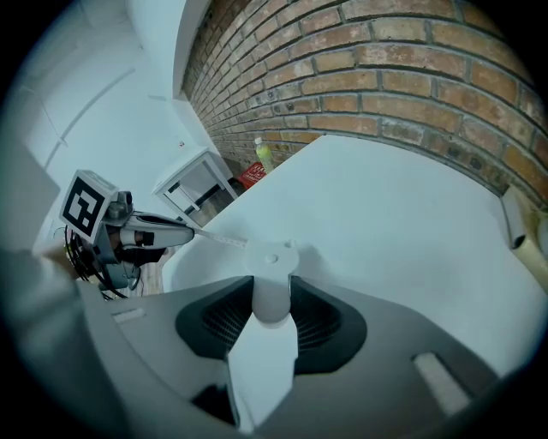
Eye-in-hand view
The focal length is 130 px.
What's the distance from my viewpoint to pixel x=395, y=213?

5.8 inches

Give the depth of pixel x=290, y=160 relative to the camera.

12.9 inches

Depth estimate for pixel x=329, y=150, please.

12.0 inches

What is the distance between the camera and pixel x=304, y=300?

3.0 inches

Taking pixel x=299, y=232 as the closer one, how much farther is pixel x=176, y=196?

54.0 inches

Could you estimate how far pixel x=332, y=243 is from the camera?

6.3 inches

